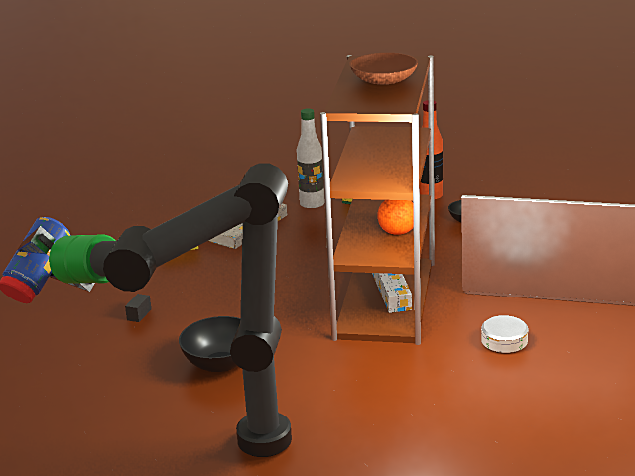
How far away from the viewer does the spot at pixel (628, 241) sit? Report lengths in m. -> 2.22
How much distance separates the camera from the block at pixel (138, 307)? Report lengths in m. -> 2.32
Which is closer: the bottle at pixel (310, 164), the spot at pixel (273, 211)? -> spot at pixel (273, 211)
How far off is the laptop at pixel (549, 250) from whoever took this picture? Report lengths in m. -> 2.27
